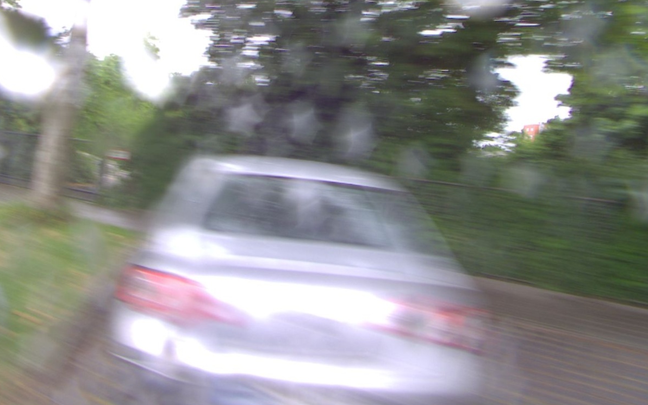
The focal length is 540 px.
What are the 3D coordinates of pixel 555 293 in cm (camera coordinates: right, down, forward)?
(309, 117, 767)

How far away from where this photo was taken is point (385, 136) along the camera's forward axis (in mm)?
10326

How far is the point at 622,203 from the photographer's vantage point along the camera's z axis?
24.5 ft

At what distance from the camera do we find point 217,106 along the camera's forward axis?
33.8 feet

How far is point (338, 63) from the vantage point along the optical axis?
8447 mm

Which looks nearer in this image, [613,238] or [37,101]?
[613,238]

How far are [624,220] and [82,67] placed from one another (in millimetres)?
7510

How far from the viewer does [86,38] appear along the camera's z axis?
6985 mm

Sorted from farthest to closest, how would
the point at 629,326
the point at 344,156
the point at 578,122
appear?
the point at 578,122 → the point at 344,156 → the point at 629,326

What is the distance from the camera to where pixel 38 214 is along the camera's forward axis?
273 inches

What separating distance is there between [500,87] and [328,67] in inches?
112

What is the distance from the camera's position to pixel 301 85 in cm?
844

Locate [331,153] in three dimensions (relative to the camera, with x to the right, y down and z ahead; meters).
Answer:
(0.10, -0.82, 9.32)

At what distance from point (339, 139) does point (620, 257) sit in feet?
14.1

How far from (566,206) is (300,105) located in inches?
169

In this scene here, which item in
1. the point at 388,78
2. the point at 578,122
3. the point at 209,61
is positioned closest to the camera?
the point at 388,78

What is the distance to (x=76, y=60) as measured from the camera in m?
6.91

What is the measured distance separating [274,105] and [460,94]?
11.0 ft

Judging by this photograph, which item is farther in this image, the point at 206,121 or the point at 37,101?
the point at 37,101

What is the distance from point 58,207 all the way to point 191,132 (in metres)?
3.90

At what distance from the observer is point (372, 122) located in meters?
8.97

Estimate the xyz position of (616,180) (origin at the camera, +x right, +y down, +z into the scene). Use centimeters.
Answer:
(392, -30, 774)

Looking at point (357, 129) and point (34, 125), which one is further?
point (34, 125)
